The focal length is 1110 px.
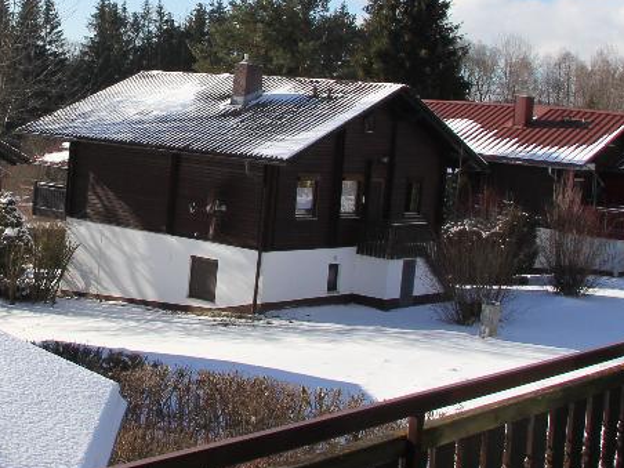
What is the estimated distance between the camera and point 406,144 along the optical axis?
32224 millimetres

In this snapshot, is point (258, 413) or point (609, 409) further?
point (258, 413)

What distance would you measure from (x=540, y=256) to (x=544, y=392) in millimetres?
32794

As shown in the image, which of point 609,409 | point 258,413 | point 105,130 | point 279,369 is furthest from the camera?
point 105,130

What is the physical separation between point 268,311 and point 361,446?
25.1 meters

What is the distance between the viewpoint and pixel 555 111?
40.0 m

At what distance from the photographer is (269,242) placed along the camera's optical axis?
28.1 metres

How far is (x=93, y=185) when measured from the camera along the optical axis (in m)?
30.9

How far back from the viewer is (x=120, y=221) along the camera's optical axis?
99.7 ft

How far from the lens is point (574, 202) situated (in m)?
32.7

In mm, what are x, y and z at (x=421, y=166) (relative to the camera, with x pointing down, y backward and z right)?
(-1992, -33089, 3085)

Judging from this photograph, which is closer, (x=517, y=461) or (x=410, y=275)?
(x=517, y=461)

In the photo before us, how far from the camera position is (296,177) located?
93.9 feet

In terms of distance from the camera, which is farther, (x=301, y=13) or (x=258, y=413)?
(x=301, y=13)

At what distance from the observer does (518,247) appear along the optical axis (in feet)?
106

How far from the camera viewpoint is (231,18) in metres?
54.2

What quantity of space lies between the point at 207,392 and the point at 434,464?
13575 millimetres

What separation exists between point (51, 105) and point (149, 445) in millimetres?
44335

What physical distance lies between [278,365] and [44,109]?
129 ft

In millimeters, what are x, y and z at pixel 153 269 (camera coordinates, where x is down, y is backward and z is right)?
(978, -29786, -4231)

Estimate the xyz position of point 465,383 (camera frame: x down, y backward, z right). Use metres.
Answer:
(0.45, -3.65, 0.46)

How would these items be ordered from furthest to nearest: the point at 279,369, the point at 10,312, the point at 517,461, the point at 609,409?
the point at 10,312 > the point at 279,369 > the point at 609,409 > the point at 517,461

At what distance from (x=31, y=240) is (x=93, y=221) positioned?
363 cm
